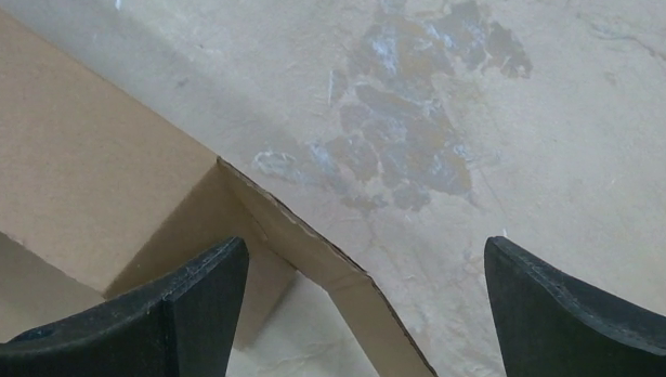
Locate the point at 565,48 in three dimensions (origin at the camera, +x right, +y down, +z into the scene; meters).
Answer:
(0.142, -0.086, 0.278)

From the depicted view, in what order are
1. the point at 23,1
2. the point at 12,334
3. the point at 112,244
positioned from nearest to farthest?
the point at 112,244 → the point at 12,334 → the point at 23,1

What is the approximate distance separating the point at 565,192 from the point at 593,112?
0.055m

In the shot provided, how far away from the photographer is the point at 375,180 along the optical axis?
0.804 feet

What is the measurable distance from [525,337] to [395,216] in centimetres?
13.6

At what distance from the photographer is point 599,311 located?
0.082 m

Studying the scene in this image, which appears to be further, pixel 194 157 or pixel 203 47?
pixel 203 47

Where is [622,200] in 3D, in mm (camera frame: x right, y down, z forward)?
(170, 7, 264)

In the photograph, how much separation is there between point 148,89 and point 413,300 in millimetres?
167

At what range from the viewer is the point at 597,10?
0.287 metres

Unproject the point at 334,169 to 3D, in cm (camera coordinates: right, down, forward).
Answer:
(0.1, -1.0, 24.3)

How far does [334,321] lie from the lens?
229 millimetres

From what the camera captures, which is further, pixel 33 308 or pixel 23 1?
pixel 23 1

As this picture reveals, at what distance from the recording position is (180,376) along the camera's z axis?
0.100 m

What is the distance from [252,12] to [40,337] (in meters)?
0.211

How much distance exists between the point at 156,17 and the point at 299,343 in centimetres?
17.7

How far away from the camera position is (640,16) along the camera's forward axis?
11.47 inches

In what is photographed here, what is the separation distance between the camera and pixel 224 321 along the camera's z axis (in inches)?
5.07

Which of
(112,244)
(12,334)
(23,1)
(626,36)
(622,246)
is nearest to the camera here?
(112,244)

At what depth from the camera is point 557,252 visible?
0.252 metres

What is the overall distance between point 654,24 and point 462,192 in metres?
0.183

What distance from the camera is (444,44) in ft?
0.873

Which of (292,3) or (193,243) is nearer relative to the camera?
(193,243)
